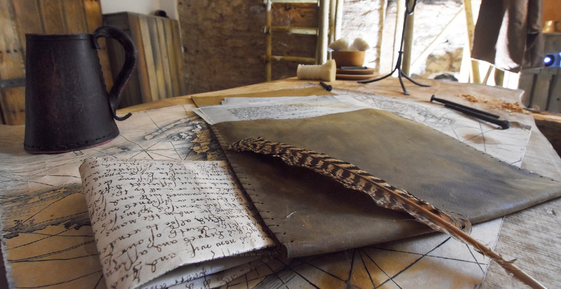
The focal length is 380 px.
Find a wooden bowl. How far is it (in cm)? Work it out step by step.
Position in the image: (348, 58)
Opposite edges: (331, 58), (364, 58)
Span in the image = 364 - 331 = 33 px
True span ≈ 11.1 cm
Depth = focal length · true span / span in the image = 380 · 11.1 / 33 = 127.8 cm
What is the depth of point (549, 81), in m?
1.804
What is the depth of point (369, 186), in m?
0.448
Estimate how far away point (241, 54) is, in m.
1.884
